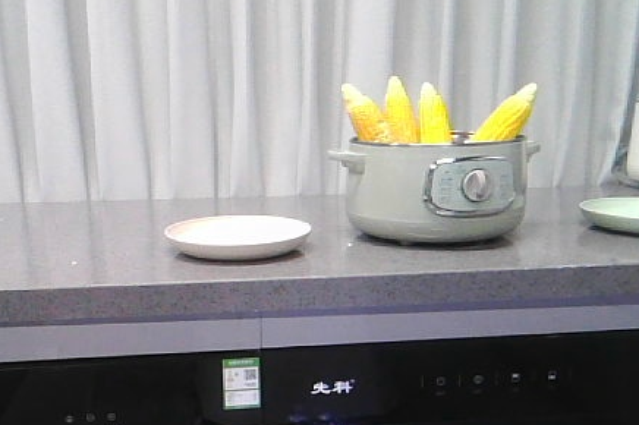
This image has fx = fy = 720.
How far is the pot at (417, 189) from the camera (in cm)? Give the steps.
Real size ≈ 22.9 cm
Opposite edges: (346, 195), (524, 182)
Size in the image = √((524 - 346)² + (195 - 182)²) = 178 px
Depth = focal length × real size / size in the image = 720 × 22.9 / 178 = 92.6 cm
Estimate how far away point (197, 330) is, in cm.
83.4
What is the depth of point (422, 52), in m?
1.38
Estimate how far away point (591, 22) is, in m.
1.38
